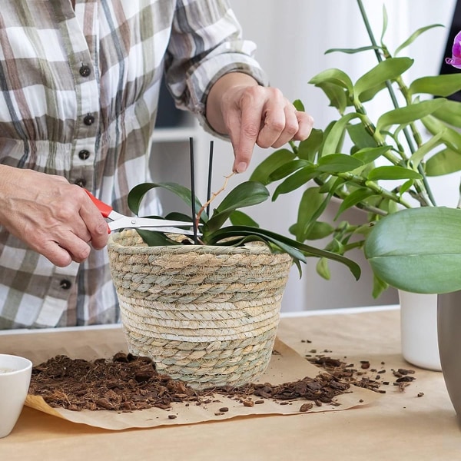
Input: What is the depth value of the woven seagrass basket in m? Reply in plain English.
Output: 1.19 m.
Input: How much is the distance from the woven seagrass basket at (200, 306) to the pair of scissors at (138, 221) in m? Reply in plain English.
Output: Around 0.12 m.
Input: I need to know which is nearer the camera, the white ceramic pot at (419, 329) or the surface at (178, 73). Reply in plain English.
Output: Going with the white ceramic pot at (419, 329).
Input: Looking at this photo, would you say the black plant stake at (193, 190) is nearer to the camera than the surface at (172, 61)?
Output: yes
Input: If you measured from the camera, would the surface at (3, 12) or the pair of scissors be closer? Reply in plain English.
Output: The pair of scissors, it seems.
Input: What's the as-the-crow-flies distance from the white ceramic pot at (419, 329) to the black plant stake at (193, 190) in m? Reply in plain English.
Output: About 0.32 m, straight-line.
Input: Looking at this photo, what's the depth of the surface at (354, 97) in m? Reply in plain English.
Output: The camera is 1.34 m from the surface at (354, 97).
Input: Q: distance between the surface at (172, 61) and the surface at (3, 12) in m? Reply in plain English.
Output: They're about 0.34 m apart.
